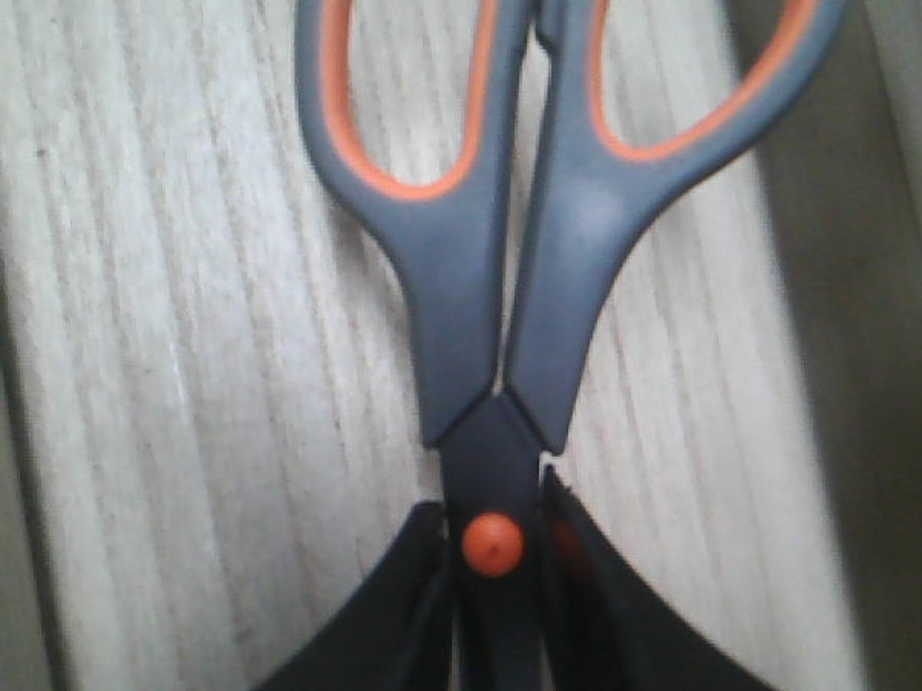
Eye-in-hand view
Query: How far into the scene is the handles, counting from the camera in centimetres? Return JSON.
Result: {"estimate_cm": 10.5}
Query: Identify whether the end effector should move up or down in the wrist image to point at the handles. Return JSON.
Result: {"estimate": "up"}
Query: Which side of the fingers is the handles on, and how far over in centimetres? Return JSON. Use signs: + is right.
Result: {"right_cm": -0.4}
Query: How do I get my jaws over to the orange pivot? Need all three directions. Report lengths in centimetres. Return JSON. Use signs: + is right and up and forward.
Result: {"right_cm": -0.2, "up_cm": 0.8, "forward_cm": -0.8}
